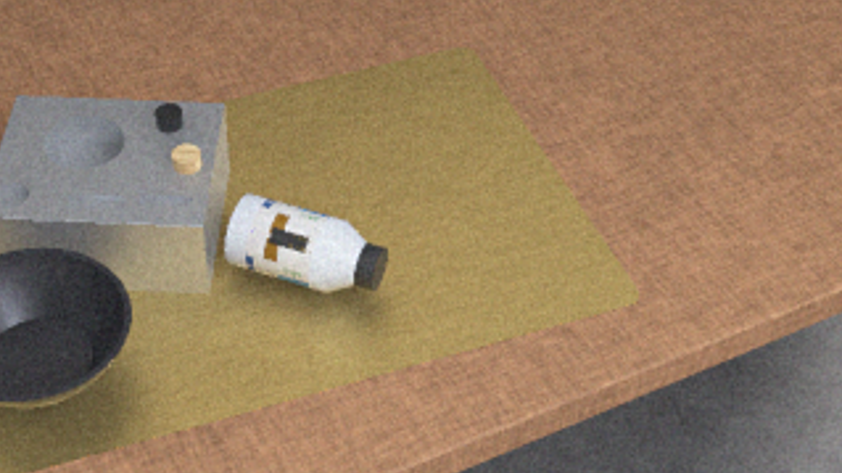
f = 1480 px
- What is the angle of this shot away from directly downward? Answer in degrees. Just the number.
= 45
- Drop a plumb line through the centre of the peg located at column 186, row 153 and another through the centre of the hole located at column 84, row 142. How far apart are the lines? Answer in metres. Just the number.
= 0.075
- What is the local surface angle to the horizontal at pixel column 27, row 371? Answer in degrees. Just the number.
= 0
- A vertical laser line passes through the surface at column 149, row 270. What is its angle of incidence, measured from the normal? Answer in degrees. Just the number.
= 90
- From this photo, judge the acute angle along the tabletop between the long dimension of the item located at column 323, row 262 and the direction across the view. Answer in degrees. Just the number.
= 20
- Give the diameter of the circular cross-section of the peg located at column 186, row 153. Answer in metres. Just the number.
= 0.019
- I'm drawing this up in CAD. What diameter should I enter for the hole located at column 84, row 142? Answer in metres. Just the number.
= 0.055
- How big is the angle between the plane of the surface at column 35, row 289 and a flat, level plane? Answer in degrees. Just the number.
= 54
